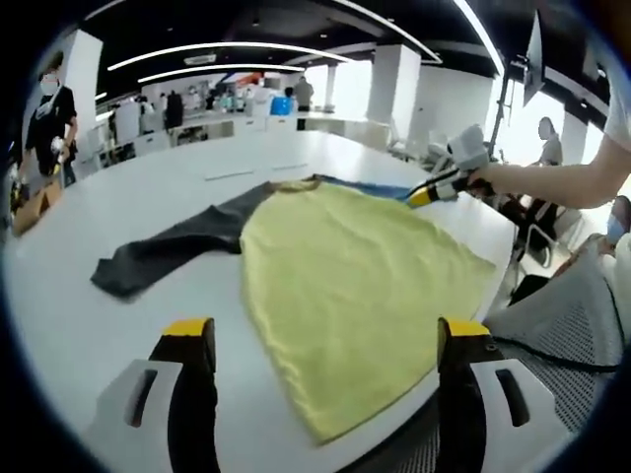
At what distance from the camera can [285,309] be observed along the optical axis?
19.8cm

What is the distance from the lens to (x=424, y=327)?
0.625ft

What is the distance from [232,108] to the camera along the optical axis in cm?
424.1

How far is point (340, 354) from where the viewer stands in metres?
0.165

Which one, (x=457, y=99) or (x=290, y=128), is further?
(x=457, y=99)

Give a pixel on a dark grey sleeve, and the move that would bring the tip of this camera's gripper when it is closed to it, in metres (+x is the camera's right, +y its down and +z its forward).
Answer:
(168,251), offset (-0.216, -0.023, 0.109)

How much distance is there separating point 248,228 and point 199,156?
0.542 metres

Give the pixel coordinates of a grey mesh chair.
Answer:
(562, 335)

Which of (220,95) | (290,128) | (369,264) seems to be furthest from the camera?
(220,95)

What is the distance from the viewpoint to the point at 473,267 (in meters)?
0.276

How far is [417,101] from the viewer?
3992 millimetres

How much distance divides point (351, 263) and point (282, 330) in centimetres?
12.5

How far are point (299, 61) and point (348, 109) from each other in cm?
269.0

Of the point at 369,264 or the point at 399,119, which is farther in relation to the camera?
the point at 399,119

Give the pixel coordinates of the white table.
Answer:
(59, 325)

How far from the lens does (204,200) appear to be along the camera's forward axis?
0.364 m

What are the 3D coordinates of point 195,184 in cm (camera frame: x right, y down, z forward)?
(-30.7, -11.4, 42.5)

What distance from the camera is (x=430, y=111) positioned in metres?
3.852

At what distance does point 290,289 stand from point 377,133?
3.432m

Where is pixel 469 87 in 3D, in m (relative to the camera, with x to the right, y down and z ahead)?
(3.149, -3.138, 2.846)
